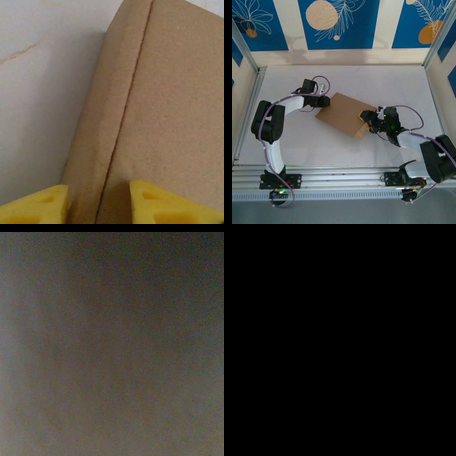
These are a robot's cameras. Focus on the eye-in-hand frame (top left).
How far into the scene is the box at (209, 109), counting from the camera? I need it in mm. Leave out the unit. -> 107
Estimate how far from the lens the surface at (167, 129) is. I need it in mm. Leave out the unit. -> 97
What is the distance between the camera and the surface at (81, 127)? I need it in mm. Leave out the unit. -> 119
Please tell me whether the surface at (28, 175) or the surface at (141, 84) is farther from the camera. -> surface at (28, 175)
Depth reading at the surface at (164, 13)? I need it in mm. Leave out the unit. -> 103
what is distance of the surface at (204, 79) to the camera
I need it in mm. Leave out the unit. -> 107
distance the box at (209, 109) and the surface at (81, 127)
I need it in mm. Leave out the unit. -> 56
